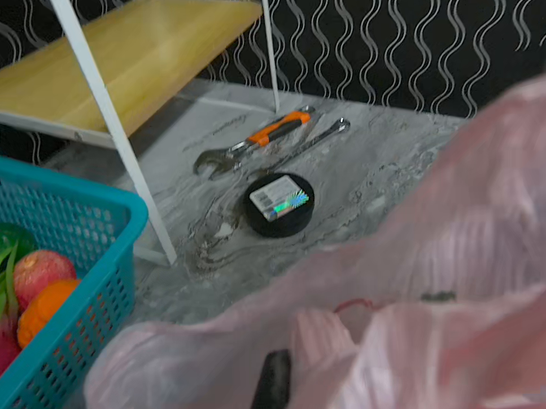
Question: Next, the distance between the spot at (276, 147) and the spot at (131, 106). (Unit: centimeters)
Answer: About 25 cm, straight-line.

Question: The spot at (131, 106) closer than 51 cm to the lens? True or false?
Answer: True

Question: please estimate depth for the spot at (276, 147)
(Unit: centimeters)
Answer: Its depth is about 53 cm.

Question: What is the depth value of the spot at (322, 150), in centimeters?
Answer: That's 52 cm.

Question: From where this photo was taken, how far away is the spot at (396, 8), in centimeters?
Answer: Looks like 52 cm.

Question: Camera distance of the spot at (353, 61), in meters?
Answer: That's 0.61 m.

